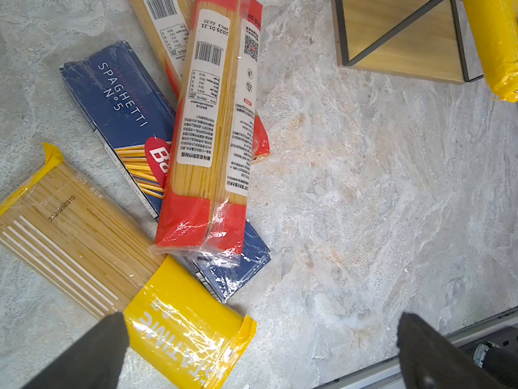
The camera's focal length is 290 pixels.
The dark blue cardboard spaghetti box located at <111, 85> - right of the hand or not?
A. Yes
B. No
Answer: B
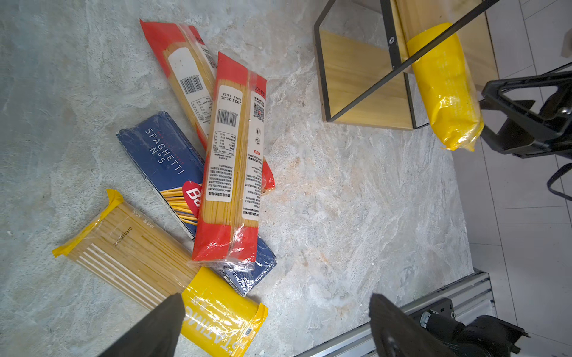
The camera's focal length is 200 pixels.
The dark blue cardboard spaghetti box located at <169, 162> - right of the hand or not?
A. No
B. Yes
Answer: A
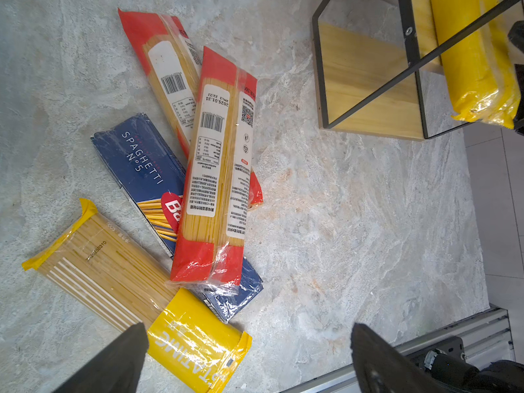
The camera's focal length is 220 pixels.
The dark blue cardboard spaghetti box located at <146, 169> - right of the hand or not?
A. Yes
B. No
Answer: B
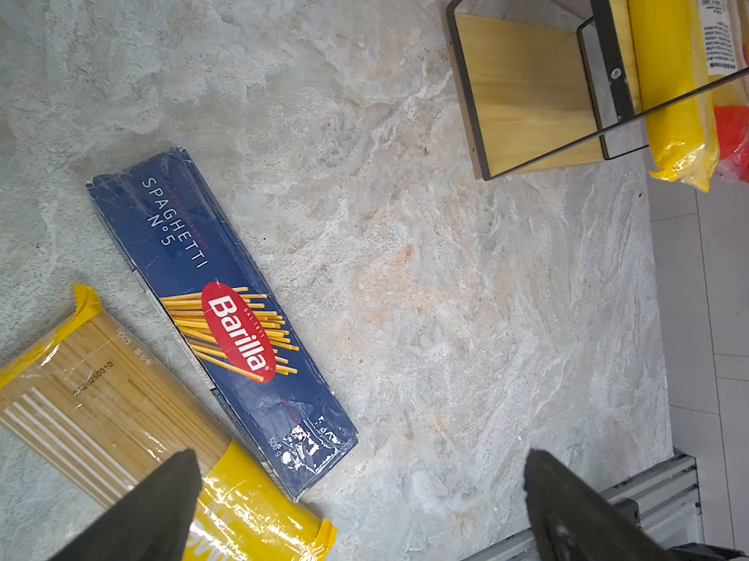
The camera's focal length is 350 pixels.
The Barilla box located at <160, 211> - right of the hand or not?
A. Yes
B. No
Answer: B
